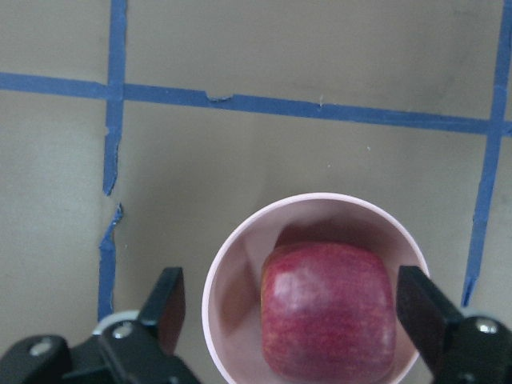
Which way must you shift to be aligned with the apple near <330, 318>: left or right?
right
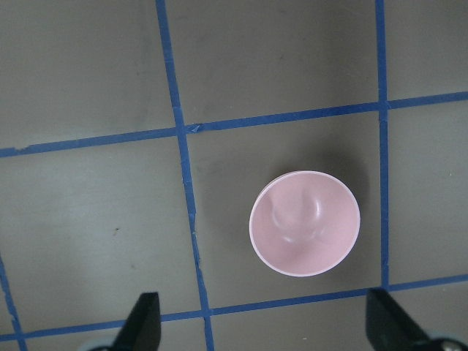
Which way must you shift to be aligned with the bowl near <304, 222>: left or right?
right
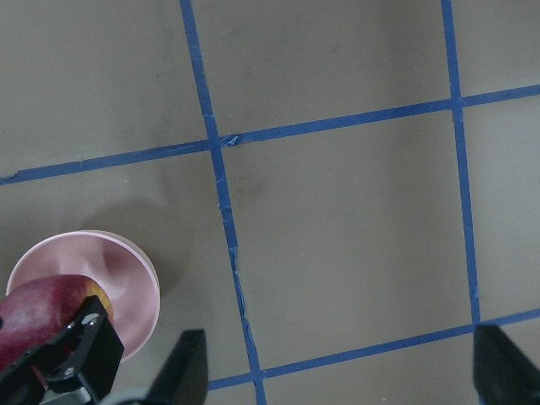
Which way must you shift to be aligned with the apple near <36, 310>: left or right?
left
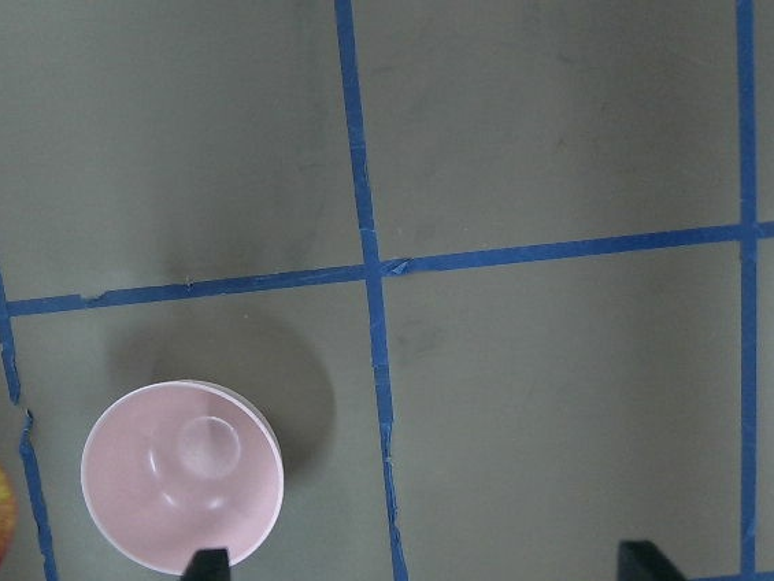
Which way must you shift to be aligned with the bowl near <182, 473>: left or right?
left
